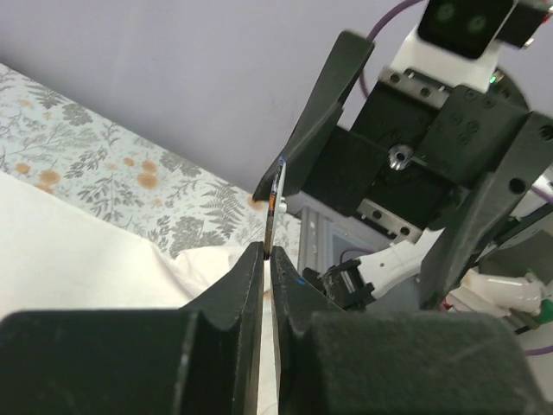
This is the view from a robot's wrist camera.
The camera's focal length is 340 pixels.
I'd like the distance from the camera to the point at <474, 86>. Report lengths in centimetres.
Roughly 19.9 cm from the viewpoint.
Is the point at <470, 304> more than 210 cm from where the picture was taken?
no
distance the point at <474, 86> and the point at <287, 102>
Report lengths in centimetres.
It's about 50.5 cm.
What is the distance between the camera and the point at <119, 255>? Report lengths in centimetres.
Around 52.1 cm.
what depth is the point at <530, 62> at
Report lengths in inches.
Estimated at 22.8 in.
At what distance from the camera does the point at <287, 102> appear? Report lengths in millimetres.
Roughly 676 mm from the viewpoint.
